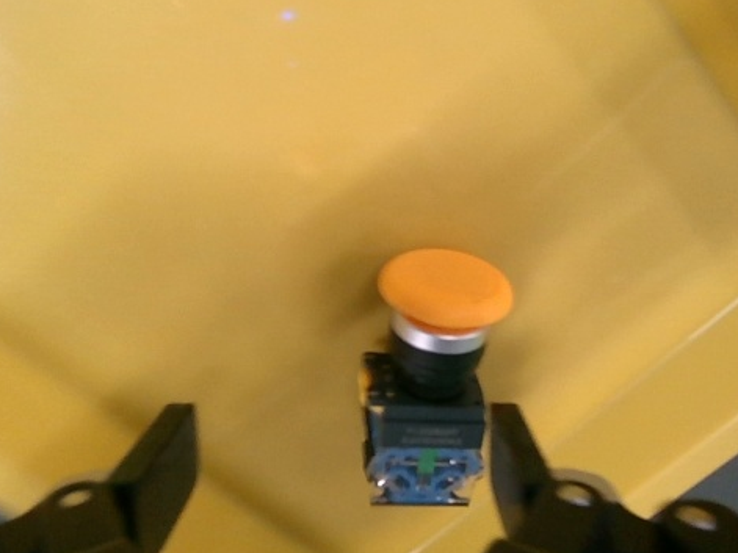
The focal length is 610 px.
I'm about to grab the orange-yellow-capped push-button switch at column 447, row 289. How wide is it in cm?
3.8 centimeters

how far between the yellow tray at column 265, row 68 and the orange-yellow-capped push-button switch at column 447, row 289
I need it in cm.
8.1 centimeters

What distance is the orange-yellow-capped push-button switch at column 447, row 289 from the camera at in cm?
17.3 centimeters

